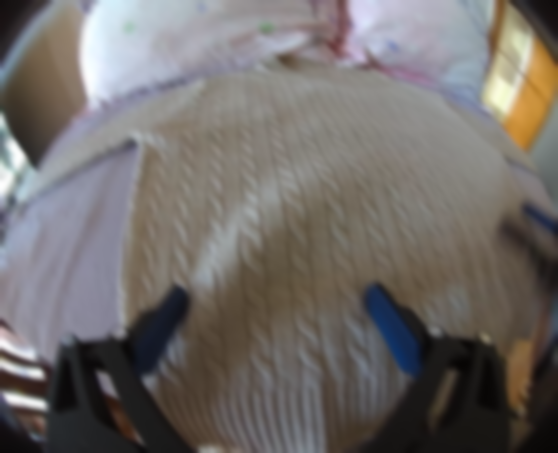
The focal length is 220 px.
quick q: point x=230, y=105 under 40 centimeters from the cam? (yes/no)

yes

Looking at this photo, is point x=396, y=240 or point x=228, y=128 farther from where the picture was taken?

point x=228, y=128

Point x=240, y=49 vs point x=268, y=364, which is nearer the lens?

point x=268, y=364

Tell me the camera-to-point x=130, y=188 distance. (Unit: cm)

16.9 centimeters

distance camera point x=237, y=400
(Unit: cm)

8.2 centimeters

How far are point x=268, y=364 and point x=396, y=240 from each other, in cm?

10.8 centimeters

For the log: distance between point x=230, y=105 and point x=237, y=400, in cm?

26.8 centimeters

